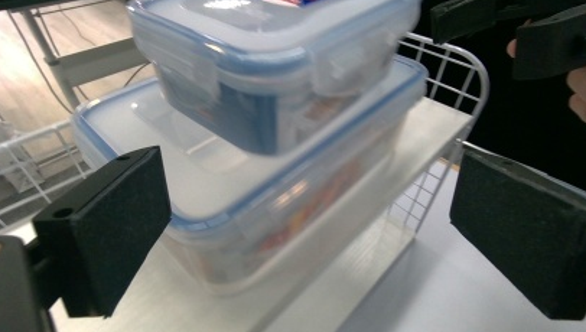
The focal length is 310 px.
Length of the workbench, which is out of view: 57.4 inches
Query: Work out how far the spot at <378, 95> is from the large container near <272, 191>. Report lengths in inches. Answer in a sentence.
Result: The actual distance between the spot at <378, 95> and the large container near <272, 191> is close to 3.7 in.
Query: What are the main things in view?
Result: Plastic containers, a wire rack, gripper jaws
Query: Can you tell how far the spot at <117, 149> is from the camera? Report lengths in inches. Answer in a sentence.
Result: From the look of it, the spot at <117, 149> is 5.9 in from the camera.
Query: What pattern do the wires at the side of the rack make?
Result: The white wires cross to make a grid.
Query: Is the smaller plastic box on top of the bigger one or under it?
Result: On
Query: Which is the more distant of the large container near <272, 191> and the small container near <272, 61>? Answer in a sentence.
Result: Of the large container near <272, 191> and the small container near <272, 61>, the one farther from the camera is the large container.
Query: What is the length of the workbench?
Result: 57.4 inches
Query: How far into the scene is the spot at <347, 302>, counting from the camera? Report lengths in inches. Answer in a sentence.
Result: Looking through the camera, the spot at <347, 302> is about 13.6 in away.
